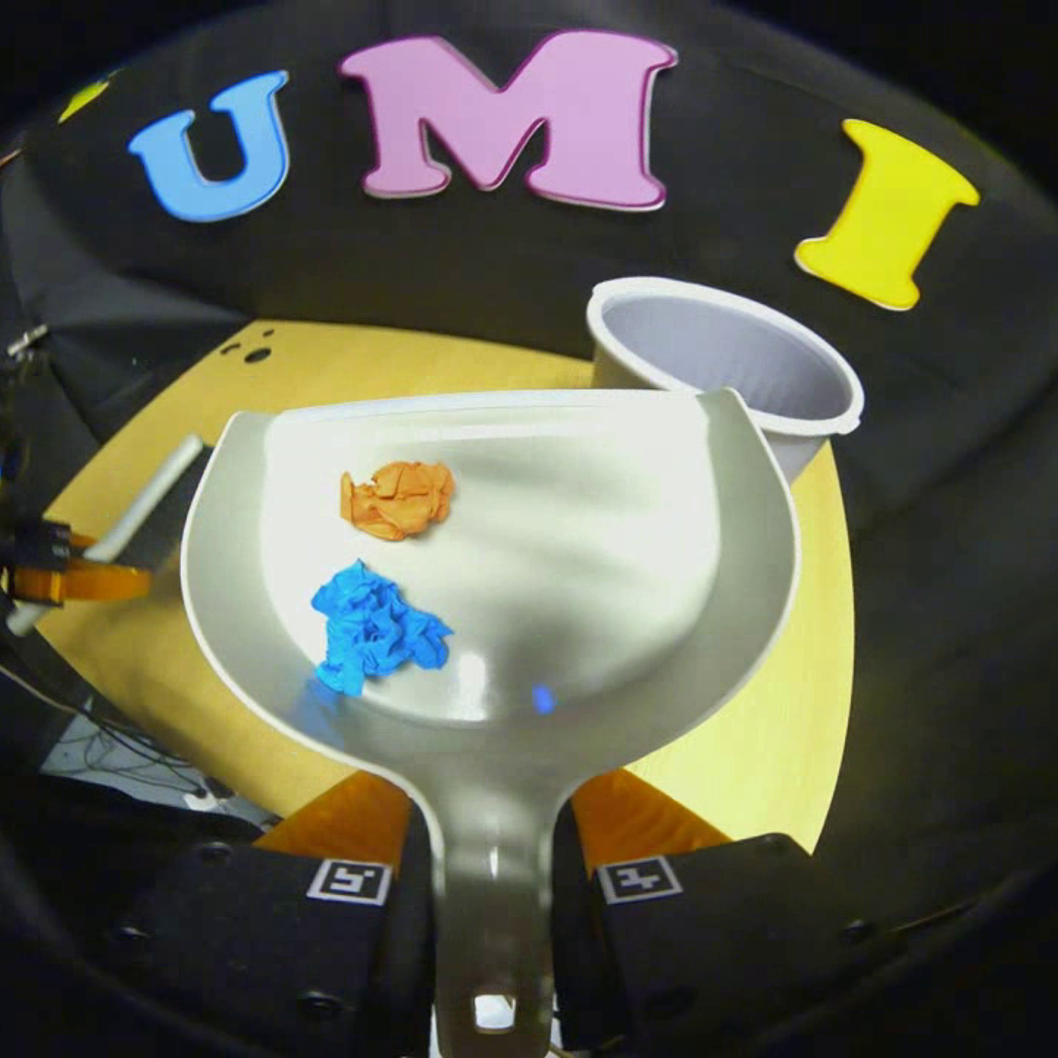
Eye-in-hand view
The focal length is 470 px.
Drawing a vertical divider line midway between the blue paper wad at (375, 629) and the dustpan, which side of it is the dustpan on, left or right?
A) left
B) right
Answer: B)
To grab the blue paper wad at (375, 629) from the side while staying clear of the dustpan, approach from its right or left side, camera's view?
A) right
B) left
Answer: B)
